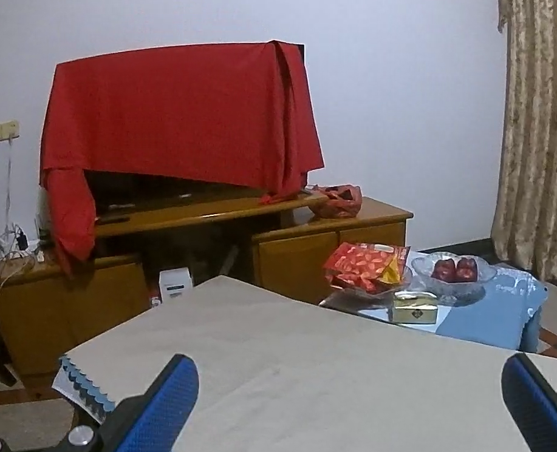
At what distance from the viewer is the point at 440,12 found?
6.815 feet

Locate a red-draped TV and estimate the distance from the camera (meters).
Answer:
(178, 126), 1.508 meters

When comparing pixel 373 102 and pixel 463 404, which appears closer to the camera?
pixel 463 404

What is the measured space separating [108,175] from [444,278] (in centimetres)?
141.2

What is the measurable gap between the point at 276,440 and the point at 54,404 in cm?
137.0

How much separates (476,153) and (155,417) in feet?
9.31

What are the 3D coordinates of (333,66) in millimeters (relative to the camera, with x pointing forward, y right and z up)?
(1965, 275, 907)

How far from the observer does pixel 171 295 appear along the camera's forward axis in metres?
1.57

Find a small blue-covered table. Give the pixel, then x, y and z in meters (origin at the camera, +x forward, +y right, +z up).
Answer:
[494,314], at (0.917, 0.612, -0.250)

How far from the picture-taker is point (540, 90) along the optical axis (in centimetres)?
207.2

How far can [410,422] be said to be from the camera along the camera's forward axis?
58.4 cm

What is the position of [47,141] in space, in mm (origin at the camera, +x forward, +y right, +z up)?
(1319, -984, 363)

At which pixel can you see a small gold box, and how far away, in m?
[413,308], 0.913 m

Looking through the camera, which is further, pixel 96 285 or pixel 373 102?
pixel 373 102

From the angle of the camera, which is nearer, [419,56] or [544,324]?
[544,324]

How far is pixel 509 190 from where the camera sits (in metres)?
2.48

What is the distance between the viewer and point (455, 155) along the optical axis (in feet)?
7.81

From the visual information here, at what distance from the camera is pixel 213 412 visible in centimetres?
66.9

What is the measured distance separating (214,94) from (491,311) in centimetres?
134.4

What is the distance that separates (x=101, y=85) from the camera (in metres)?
1.38
